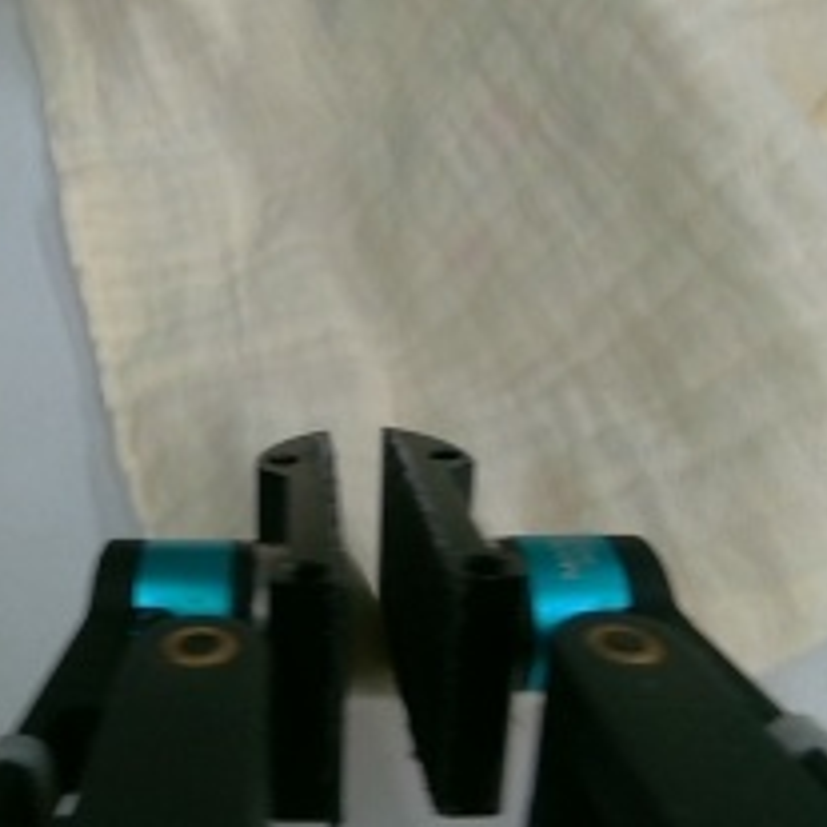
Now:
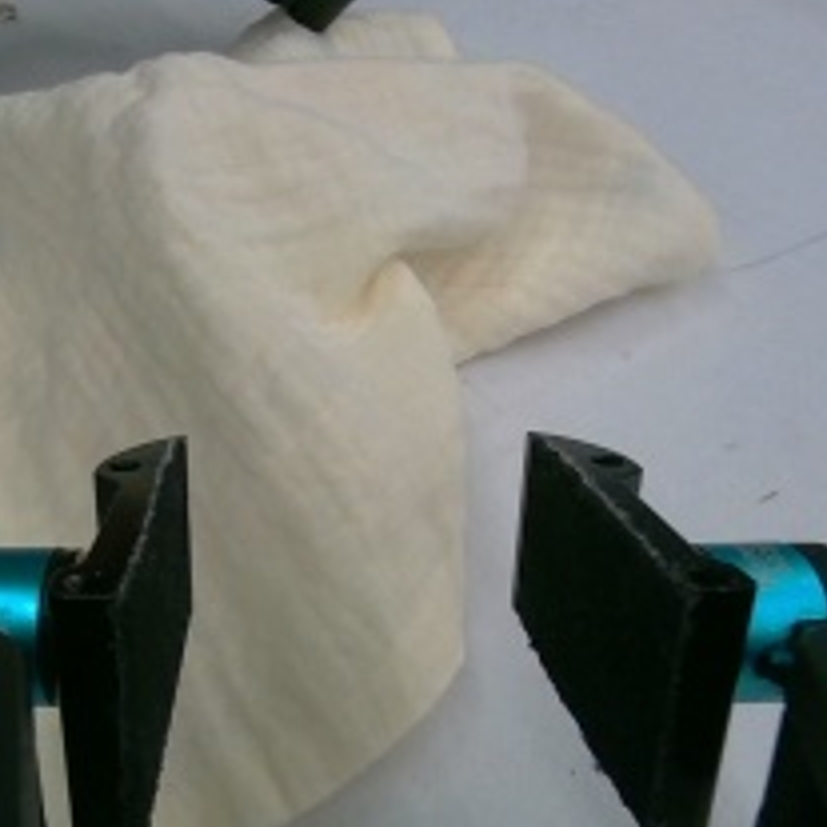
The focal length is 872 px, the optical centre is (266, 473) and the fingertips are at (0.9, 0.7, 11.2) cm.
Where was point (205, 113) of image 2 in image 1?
out of view
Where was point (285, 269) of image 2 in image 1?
[751, 48]
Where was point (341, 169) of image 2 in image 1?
out of view
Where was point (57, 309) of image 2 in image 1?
[418, 79]
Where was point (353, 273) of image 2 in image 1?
[823, 72]
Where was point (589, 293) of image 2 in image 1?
out of view
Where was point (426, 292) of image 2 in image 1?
out of view
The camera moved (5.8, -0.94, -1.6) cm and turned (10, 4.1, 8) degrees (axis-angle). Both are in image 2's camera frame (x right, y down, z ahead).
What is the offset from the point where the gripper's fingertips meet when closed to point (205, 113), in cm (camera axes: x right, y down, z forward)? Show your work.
Same point in image 1: out of view, so can't triangulate
Depth by eye ≈ 19.0 cm
Right of the camera = (x − centre x) × depth ÷ focal length = (205 − 266) × 19.0 ÷ 872 = -1.3 cm
Down from the camera = (y − centre y) × depth ÷ focal length = (113 − 473) × 19.0 ÷ 872 = -7.8 cm
From the fingertips = (right, down, depth) − fingertips = (-1.3, -7.8, 19.0) − (0.9, 0.7, 11.2) = (-2.2, -8.5, 7.8) cm
Would closing now pinch that exact spot? no
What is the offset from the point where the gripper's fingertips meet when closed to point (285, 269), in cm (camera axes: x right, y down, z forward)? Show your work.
Same point in image 1: (751, 48)
Lens distortion: small
Corrected for the turn = (751, 48) rotated by (-10, -4.1, -8) degrees = (596, 182)
Parallax in x = 596 − 285 = 311 px
Pixels from centre = 596 − 266 = 330 px
Depth = (focal length × move right − pixels from centre × move ahead) ÷ parallax = (872 × 5.8 − 330 × (-1.6)) ÷ 311 = (5057.6 − (-528)) ÷ 311 = 5585.6 ÷ 311 = 18.0 cm
Right of the camera = (x − centre x) × depth ÷ focal length = (285 − 266) × 18.0 ÷ 872 = 0.4 cm
Down from the camera = (y − centre y) × depth ÷ focal length = (269 − 473) × 18.0 ÷ 872 = -4.2 cm
From the fingertips = (right, down, depth) − fingertips = (0.4, -4.2, 18.0) − (0.9, 0.7, 11.2) = (-0.5, -4.9, 6.8) cm
Would closing now pinch that exact spot? no
